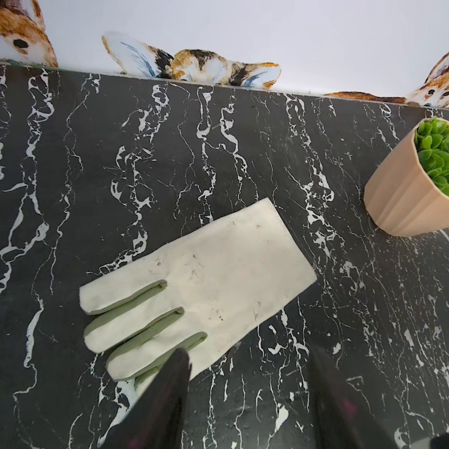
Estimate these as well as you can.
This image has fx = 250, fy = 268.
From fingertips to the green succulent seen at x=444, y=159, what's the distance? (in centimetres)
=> 34.1cm
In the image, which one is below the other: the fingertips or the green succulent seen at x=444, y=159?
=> the fingertips
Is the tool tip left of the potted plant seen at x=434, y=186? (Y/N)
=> Y
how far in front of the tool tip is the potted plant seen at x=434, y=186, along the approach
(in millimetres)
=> 210mm
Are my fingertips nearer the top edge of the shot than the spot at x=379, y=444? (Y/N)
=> Y
